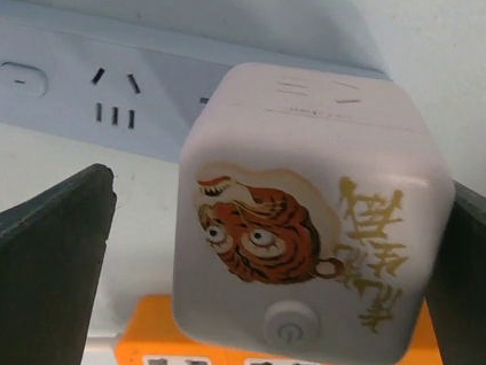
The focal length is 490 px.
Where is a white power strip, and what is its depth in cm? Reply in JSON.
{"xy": [102, 82], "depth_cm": 17.6}
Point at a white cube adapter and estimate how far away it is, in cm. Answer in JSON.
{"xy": [318, 186], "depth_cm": 9.6}
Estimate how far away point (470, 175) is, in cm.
19.6
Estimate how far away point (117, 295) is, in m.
0.257
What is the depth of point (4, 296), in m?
0.086
